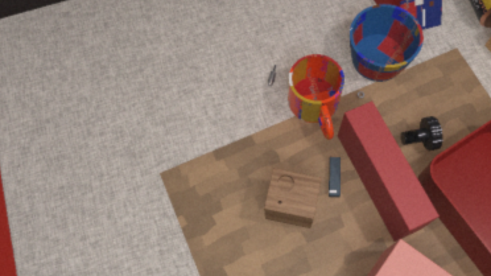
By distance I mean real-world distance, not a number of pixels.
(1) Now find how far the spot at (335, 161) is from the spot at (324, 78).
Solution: 134 millimetres.
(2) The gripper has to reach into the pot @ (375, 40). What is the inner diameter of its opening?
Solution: 97 millimetres.
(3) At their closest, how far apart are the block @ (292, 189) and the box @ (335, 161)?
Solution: 15 millimetres.
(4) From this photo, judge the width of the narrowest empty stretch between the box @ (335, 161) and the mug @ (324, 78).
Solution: 25 millimetres.
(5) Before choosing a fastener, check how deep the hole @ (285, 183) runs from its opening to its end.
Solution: 6 millimetres.
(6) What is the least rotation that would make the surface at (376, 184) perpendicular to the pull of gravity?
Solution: 89°.
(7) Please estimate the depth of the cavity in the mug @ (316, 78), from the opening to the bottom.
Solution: 59 millimetres.
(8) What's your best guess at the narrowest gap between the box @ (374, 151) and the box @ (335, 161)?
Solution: 14 millimetres.
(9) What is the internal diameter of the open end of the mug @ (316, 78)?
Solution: 69 millimetres.
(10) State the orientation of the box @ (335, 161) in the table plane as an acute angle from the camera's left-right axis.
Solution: 86°.
